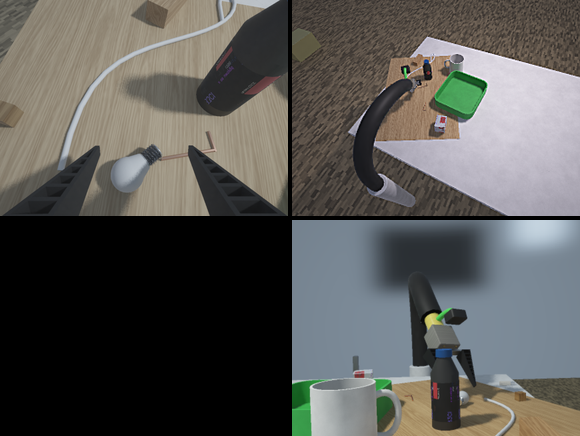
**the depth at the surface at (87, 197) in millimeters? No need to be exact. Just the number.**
163

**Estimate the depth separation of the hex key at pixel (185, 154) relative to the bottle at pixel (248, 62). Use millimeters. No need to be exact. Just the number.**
49

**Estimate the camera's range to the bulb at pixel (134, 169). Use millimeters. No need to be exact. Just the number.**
149

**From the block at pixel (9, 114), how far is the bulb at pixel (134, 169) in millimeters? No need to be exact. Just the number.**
134

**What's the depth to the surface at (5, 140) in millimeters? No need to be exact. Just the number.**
177

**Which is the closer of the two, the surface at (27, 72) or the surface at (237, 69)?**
surface at (237, 69)

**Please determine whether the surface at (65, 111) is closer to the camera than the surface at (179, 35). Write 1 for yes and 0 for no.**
1

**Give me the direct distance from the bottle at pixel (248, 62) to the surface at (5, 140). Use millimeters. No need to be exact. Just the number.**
235

